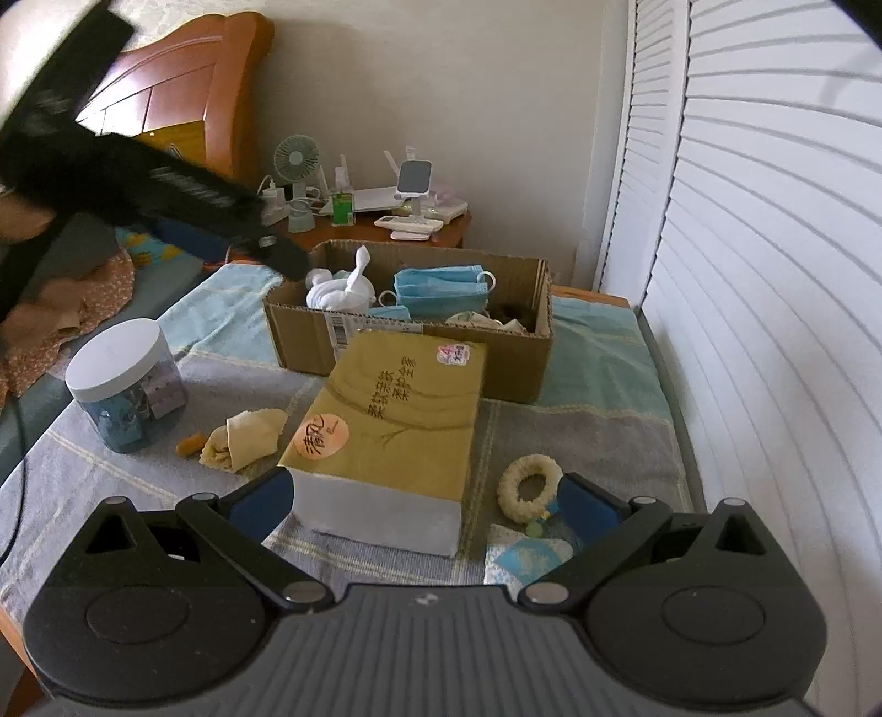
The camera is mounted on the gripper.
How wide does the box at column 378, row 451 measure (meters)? Approx. 0.092m
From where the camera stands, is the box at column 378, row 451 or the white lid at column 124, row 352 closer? The box
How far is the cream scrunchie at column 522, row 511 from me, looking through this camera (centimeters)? Approx. 22.5cm
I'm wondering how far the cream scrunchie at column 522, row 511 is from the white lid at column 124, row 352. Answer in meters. Approx. 0.313m
